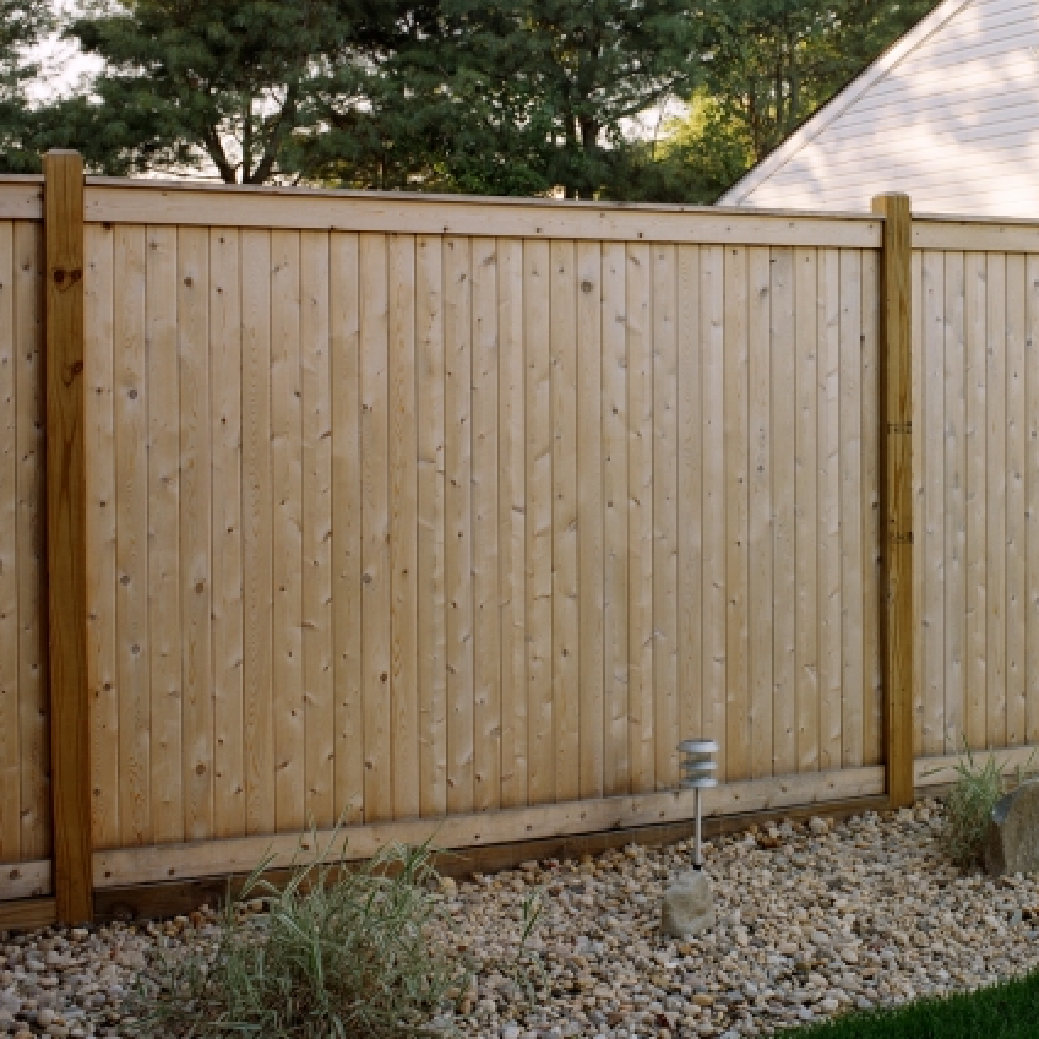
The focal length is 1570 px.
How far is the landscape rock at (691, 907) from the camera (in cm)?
408.6
